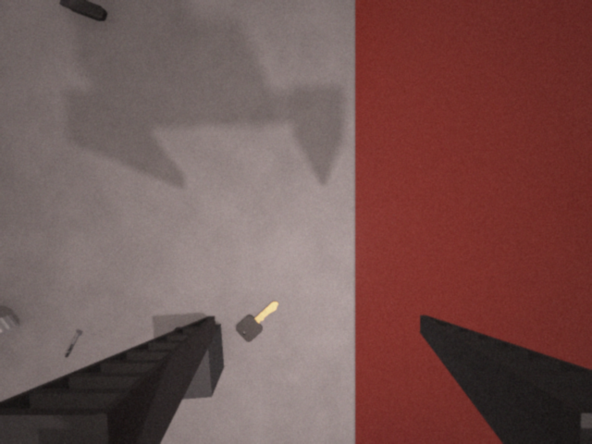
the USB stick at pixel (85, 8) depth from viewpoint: 295 mm
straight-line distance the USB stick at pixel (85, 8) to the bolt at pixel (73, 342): 371 mm
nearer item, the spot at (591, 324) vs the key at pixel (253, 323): The key at pixel (253, 323)
